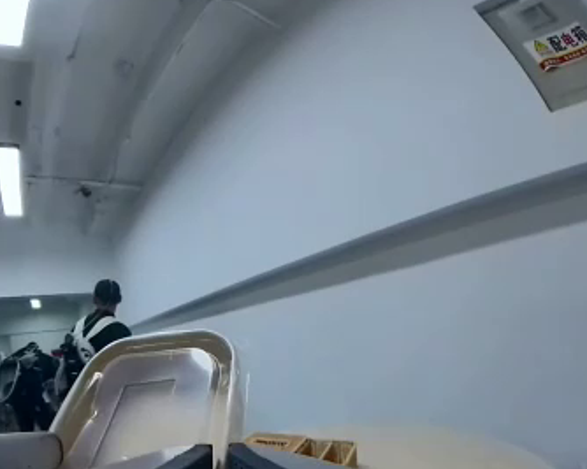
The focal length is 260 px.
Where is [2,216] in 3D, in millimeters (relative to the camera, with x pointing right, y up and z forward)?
(-3721, 539, 2312)

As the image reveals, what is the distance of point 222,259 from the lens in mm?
1723

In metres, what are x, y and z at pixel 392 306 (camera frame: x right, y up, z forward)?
(0.457, -0.305, 1.174)

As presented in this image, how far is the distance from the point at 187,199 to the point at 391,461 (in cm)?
208.3

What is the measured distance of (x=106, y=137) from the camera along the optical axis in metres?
2.192

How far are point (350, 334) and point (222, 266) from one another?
36.68 inches

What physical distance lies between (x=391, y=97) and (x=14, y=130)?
2909 millimetres

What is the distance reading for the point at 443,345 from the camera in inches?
39.78

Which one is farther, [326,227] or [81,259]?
[81,259]

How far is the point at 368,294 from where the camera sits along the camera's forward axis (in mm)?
1256

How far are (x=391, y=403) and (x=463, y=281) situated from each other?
624 millimetres

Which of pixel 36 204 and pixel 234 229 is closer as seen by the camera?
pixel 234 229

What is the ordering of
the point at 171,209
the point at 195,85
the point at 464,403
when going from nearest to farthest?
1. the point at 464,403
2. the point at 195,85
3. the point at 171,209

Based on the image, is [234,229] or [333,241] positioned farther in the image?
[234,229]

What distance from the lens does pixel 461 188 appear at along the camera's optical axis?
0.959 meters

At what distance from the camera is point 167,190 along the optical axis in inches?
89.61

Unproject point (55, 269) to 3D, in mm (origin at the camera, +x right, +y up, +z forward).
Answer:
(-3070, -277, 2609)

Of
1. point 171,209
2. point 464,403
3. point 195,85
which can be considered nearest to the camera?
point 464,403

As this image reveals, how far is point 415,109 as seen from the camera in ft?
3.571

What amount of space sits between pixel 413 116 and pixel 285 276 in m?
1.021

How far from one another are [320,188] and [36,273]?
11.777 feet

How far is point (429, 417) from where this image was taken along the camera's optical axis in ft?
3.158

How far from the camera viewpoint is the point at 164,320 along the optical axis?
244.0 centimetres
